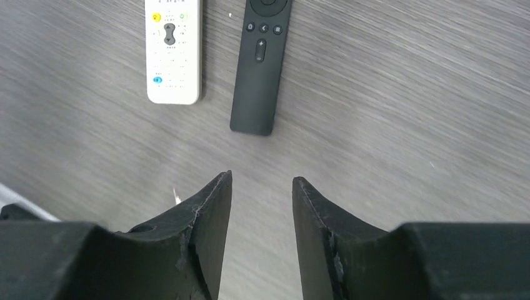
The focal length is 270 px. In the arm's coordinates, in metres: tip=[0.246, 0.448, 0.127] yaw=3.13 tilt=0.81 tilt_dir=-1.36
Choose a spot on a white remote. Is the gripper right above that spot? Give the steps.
White remote: at (174, 15)
Spot straight below the gripper: (287, 158)
Error right in the picture ~ -0.094 m
Error up in the picture ~ 0.123 m
Picture right, in the arm's axes = (cos(yaw), sin(yaw)) = (cos(3.13), sin(3.13)) = (-1.000, 0.012)
Picture up, in the arm's axes = (-sin(yaw), cos(yaw)) = (-0.012, -1.000)
Move = error right * picture right + error up * picture up = -0.094 * (-1.000, 0.012) + 0.123 * (-0.012, -1.000) = (0.093, -0.124) m
Goal = tip + move = (0.246, 0.448) + (0.093, -0.124) = (0.339, 0.324) m
Distance to move = sqrt(0.093**2 + (-0.124)**2) = 0.155 m
Lined up (within 0.02 m)? 0.155 >= 0.02, so no
